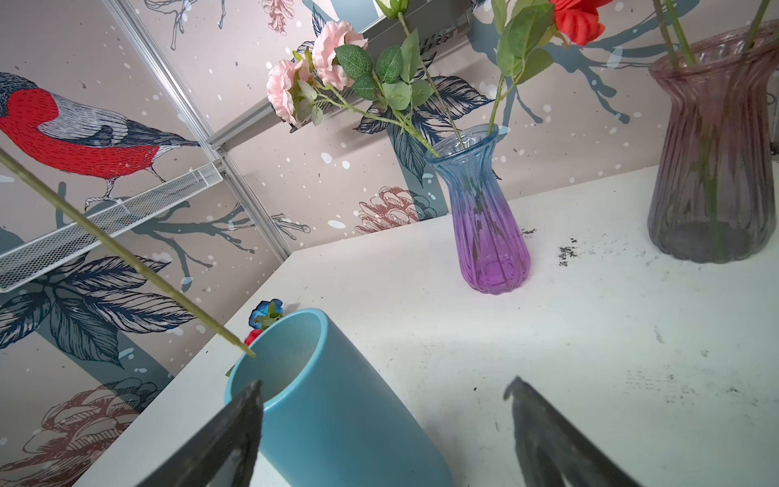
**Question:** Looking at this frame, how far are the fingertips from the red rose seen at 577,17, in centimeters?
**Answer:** 34.1 cm

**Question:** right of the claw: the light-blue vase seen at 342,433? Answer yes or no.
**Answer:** no

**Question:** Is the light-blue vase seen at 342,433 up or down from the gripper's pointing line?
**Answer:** down

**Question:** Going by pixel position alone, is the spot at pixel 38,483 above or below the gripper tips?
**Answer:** below

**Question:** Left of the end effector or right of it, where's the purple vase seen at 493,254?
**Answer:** right

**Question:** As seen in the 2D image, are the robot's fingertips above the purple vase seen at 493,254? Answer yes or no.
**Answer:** no

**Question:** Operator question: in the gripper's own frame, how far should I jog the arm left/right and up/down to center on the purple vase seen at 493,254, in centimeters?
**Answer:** 15.5 cm to the right / 10.7 cm down

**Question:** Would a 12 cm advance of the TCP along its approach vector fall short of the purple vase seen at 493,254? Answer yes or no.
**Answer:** yes

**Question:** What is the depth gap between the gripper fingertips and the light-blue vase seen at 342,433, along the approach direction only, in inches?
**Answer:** 1.3 in

